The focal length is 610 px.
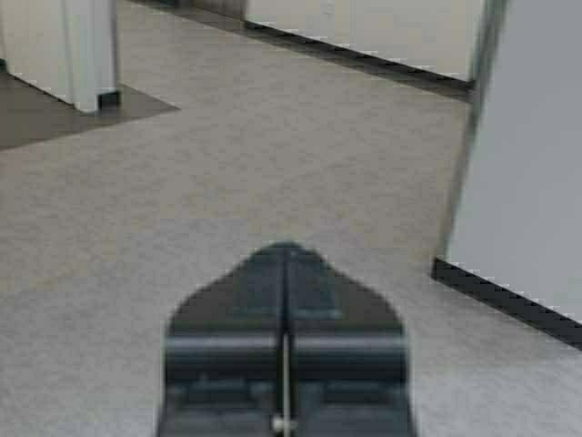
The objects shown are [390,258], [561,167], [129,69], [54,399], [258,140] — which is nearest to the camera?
[54,399]

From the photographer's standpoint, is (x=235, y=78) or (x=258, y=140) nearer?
(x=258, y=140)

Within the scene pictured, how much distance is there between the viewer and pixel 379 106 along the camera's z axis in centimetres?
407.9

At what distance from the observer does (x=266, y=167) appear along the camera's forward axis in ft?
9.753

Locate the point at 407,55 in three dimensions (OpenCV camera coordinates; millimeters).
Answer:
(969, -1483, 5027)

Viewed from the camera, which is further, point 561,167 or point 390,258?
point 390,258

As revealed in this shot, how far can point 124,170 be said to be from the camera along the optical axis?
9.093ft

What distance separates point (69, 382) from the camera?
1612 millimetres

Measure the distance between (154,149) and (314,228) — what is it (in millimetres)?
1030

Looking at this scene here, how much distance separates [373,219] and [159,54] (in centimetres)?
276.6

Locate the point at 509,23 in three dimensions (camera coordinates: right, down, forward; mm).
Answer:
(656, -634, 1816)

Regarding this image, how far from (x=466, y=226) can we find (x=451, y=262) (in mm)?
155

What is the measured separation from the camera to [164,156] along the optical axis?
296.2cm

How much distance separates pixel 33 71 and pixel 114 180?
1.377m

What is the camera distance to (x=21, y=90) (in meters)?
3.570

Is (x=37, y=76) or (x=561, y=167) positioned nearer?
(x=561, y=167)

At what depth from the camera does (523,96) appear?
1.853 metres

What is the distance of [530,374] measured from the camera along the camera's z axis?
1828 millimetres

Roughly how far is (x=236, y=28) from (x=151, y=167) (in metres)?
3.443

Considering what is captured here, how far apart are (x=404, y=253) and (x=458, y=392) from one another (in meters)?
0.761

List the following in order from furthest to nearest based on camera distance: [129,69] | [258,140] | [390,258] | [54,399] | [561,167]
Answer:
[129,69] > [258,140] > [390,258] > [561,167] > [54,399]

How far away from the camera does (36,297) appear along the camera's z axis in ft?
6.285

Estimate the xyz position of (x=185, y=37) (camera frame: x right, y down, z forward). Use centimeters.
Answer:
(-90.6, -169.2, 520.6)
